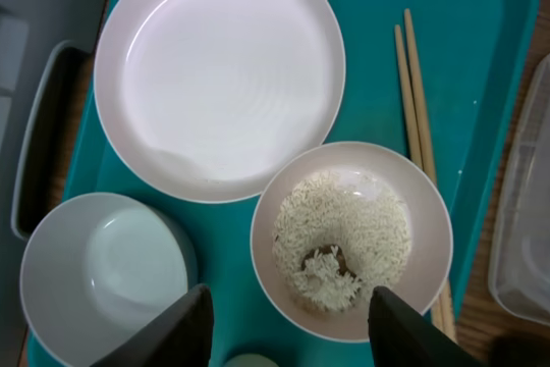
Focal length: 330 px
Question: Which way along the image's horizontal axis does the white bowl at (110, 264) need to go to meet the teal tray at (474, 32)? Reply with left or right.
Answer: Right.

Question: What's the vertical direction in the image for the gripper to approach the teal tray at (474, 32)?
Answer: Up.

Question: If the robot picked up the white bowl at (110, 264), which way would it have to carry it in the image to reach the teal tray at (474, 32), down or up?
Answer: Up.

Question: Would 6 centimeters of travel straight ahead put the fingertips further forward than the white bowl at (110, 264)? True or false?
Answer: False.

